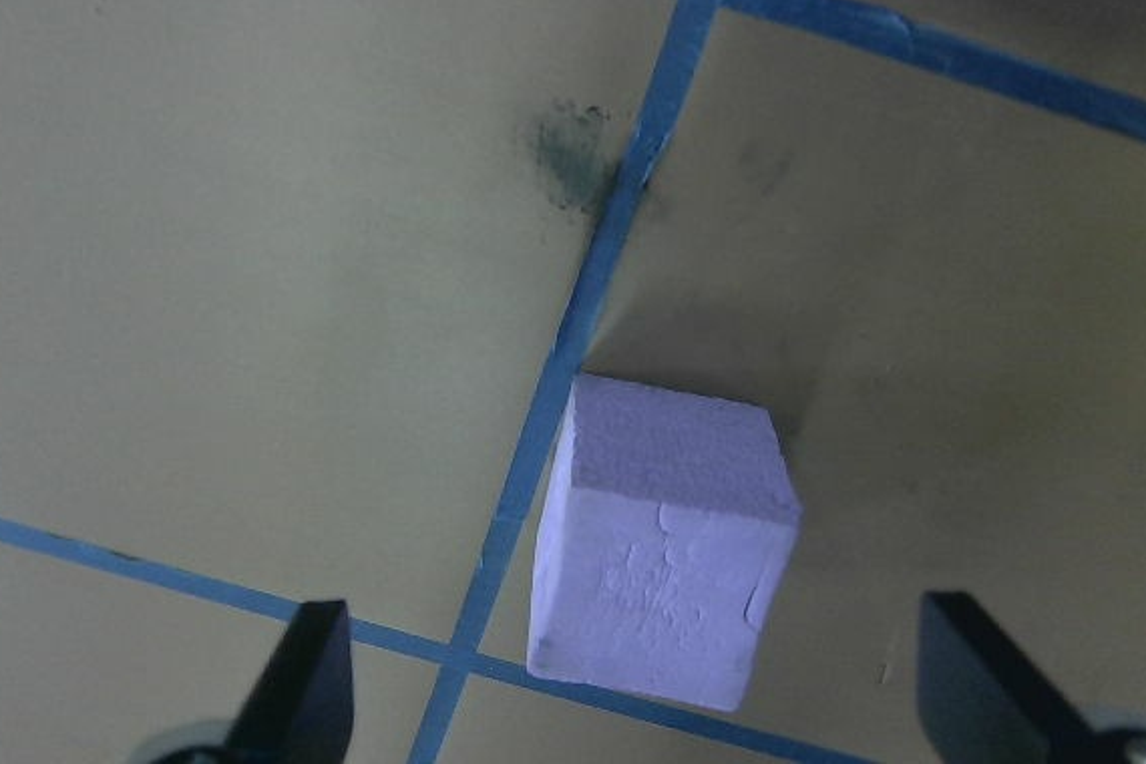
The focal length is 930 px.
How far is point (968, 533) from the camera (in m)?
0.291
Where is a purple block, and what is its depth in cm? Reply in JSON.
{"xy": [658, 545], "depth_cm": 22.6}
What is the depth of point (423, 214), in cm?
25.9
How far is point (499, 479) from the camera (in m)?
0.292
